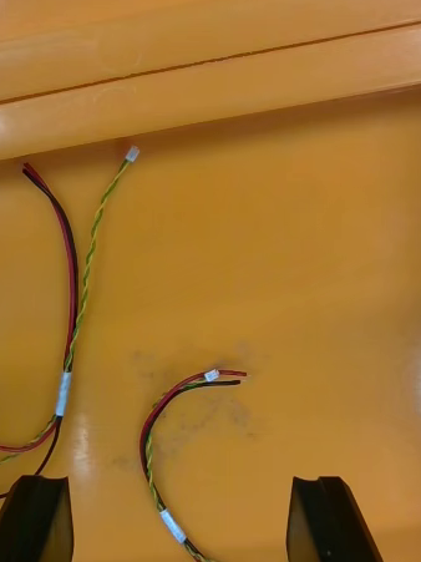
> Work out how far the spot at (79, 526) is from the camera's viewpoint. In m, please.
Looks like 0.269 metres.
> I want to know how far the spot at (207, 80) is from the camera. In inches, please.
5.1 inches, roughly.
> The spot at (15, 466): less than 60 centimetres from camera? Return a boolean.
true
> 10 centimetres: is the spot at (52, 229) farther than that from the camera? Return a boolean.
true
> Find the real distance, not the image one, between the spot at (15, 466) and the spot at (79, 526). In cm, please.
Looks like 5.0 centimetres.
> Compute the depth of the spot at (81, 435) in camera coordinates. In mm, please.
249 millimetres, roughly.
